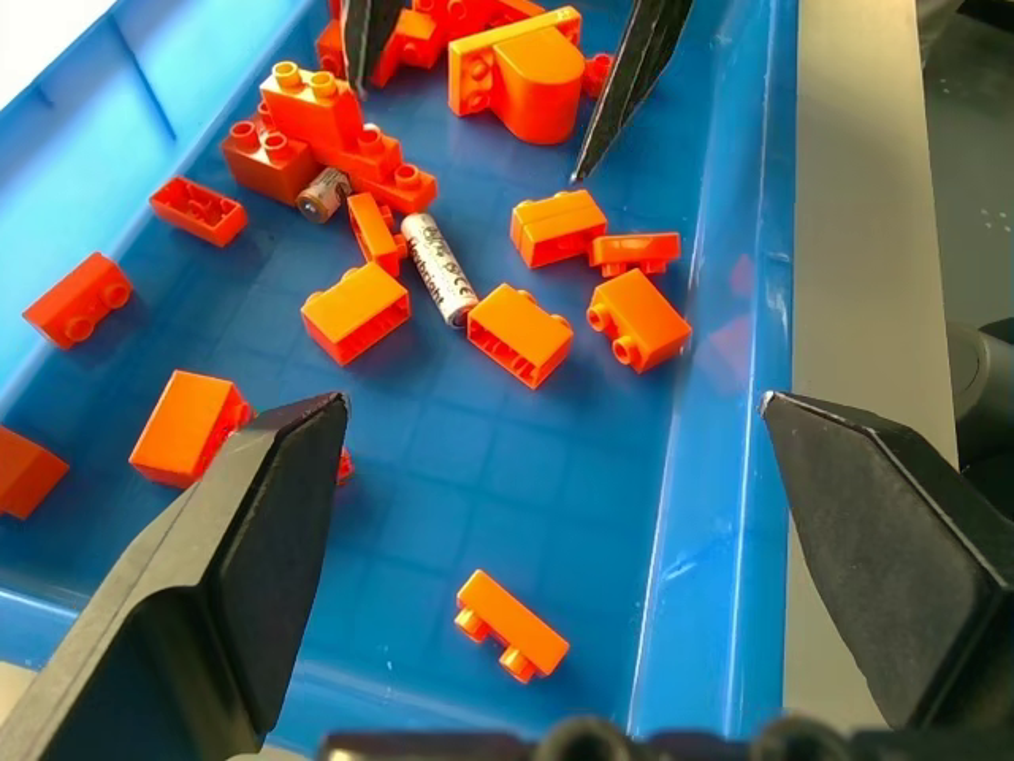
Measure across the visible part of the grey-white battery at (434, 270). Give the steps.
Physical size ≈ 1.2 cm
Edge pixels: (422, 277), (456, 259)
Apparent size = sqrt((456 - 422)^2 + (277 - 259)^2) = 38 px
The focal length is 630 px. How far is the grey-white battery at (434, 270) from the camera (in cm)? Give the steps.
Distance from the camera = focal length * physical size / apparent size = 630 * 1.2 / 38 = 19.9 cm
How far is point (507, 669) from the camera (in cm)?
15.5
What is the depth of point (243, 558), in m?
0.06
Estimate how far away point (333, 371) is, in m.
0.20
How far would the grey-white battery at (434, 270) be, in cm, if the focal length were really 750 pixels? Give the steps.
Distance from the camera = focal length * physical size / apparent size = 750 * 1.2 / 38 = 23.7 cm
